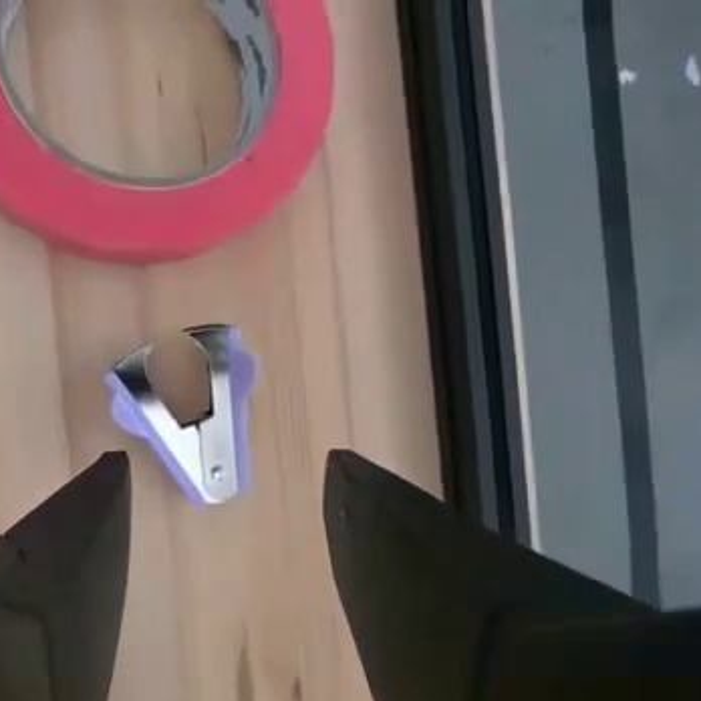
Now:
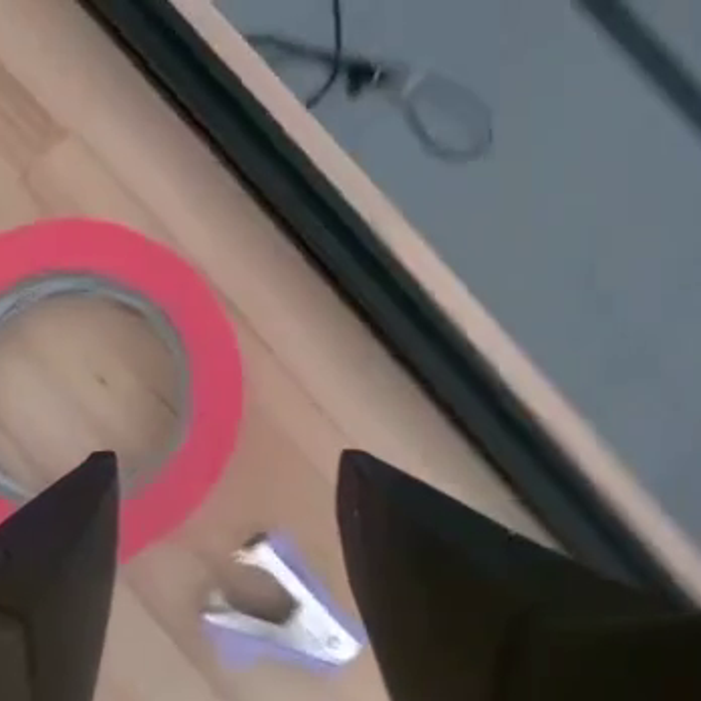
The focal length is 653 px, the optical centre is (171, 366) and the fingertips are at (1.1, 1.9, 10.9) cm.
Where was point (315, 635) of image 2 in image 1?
[204, 454]
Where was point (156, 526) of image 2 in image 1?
[120, 247]
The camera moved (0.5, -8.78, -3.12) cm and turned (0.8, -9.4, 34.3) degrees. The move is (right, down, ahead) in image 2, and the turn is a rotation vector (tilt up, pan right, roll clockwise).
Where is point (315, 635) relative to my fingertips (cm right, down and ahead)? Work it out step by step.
Same point in image 1: (204, 454)
Lens distortion: small
Corrected for the turn = (204, 454) rotated by (-0.8, 9.4, -34.3) degrees = (355, 399)
Disparity in y = 399 - 635 = -236 px
Pixels from centre = 399 - 366 = 33 px
Depth = (focal length * move down - pixels from centre * move ahead) / disparity = (653 * (-8.78) - 33 * (-3.12)) / (-236) = (-5733.34 - (-102.96)) / (-236) = -5630.38 / (-236) = 23.9 cm
Right of the camera = (x - centre x) * depth / focal length = (315 - 171) * 23.9 / 653 = 5.3 cm
Down from the camera = (y - centre y) * depth / focal length = (635 - 366) * 23.9 / 653 = 9.8 cm
Offset = (right, down, depth) - fingertips = (5.3, 9.8, 23.9) - (1.1, 1.9, 10.9) = (4.2, 7.9, 13.0) cm
Between the fingers? no
